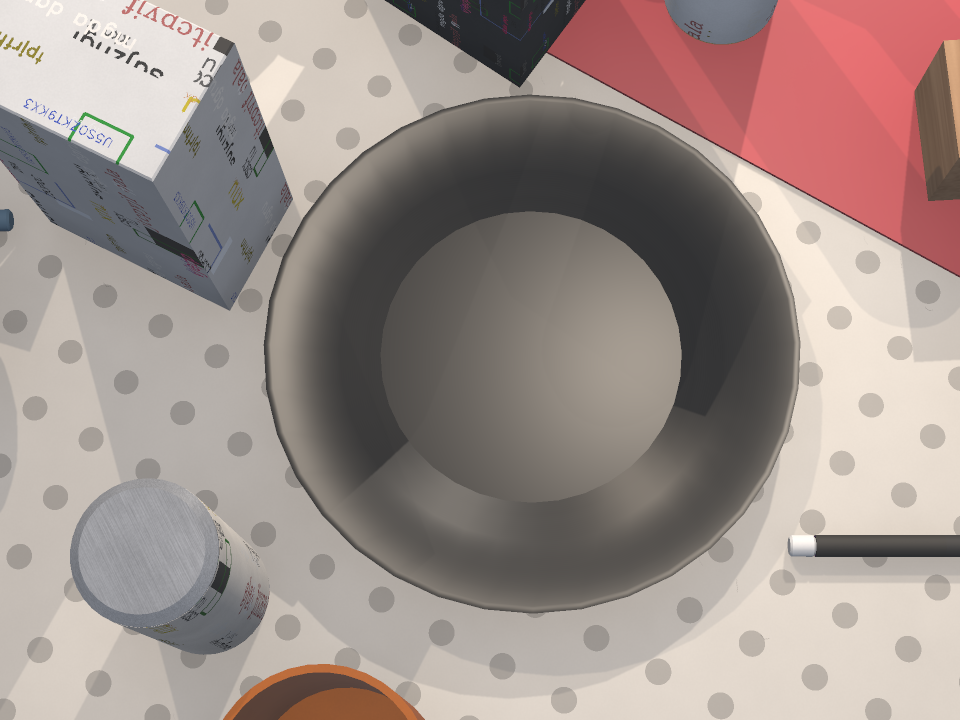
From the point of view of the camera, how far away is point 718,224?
0.730 m

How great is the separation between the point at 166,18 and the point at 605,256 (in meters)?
0.235

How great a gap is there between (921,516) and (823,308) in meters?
0.101

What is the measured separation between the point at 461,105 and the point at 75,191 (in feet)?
0.589

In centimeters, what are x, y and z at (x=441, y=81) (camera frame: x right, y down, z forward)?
(-1.8, -13.0, 76.8)

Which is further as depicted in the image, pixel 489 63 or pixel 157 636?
pixel 489 63

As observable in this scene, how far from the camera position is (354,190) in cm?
73.5

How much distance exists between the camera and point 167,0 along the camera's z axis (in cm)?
78.1

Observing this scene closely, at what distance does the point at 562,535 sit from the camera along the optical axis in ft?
2.310

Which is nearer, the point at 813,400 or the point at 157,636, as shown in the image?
the point at 157,636

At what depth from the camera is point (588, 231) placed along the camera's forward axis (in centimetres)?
74.4

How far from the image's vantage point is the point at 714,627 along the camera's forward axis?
0.703 m

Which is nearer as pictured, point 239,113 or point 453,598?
point 239,113

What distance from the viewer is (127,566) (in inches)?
22.81

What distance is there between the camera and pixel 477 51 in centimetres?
75.7

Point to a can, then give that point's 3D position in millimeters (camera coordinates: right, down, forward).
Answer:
(168, 568), at (-109, 73, 579)

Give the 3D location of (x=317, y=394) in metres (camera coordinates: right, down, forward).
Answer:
(-0.071, 0.015, 0.717)

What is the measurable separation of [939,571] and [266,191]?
1.090 ft
